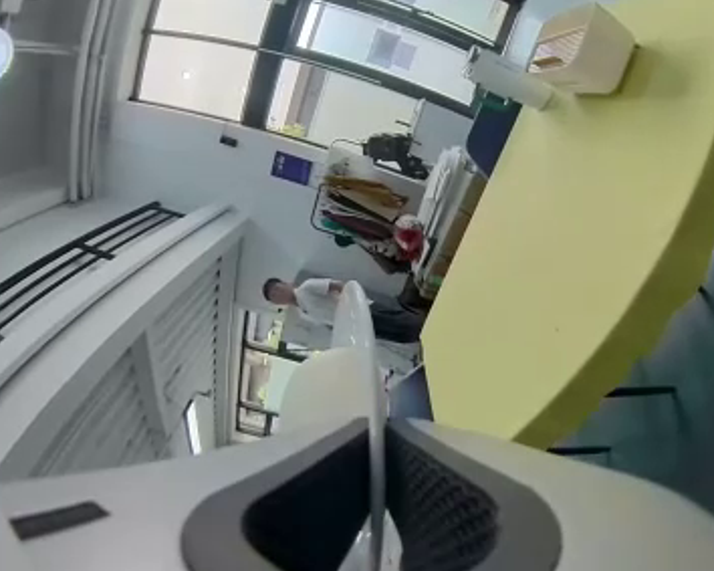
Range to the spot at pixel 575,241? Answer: 47 centimetres
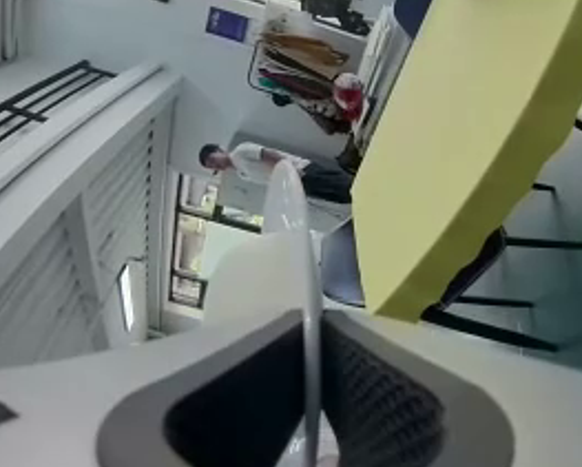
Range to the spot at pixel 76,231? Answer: 267 centimetres
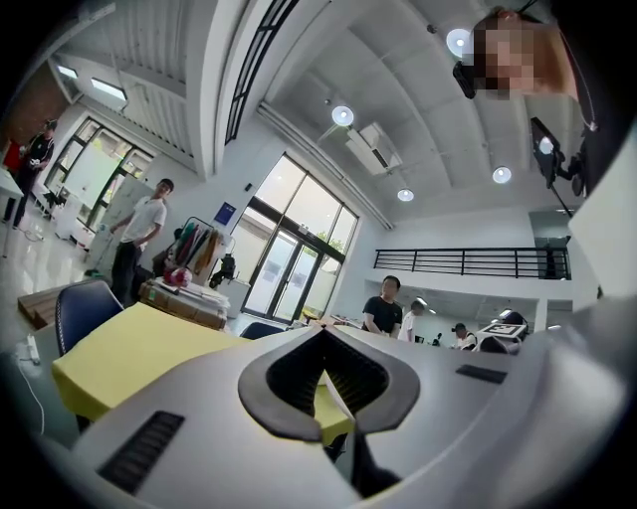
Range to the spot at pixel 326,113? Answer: 354 centimetres
